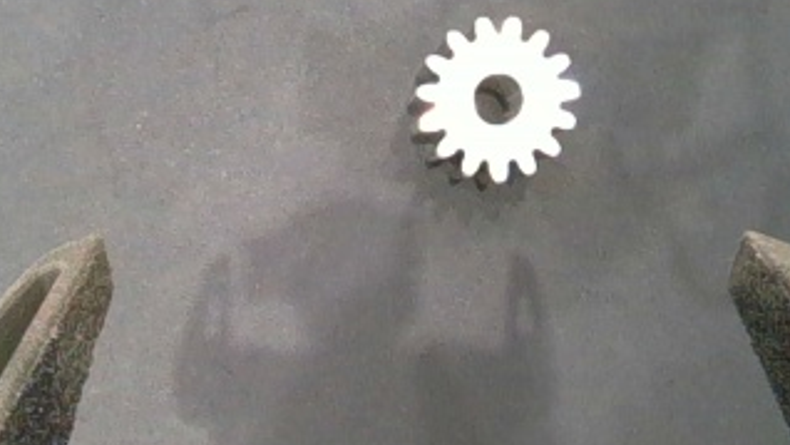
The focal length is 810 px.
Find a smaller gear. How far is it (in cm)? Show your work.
Pixel: (498, 95)
Edge pixels: (426, 60), (554, 130)
Span in the image = √((554 − 426)² + (130 − 60)²) = 146 px
True span ≈ 4.5 cm
Depth = focal length × true span / span in the image = 810 × 4.5 / 146 = 25.0 cm
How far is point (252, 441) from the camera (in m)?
0.288
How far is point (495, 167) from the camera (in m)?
0.251
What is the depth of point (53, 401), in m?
0.103
